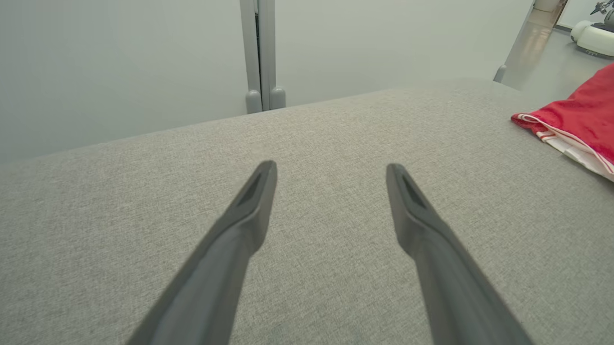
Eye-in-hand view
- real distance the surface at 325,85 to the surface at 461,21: 50.2 cm
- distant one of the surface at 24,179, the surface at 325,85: the surface at 325,85
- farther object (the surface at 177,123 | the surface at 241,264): the surface at 177,123
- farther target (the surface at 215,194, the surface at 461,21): the surface at 461,21
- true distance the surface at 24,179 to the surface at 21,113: 39.9 cm
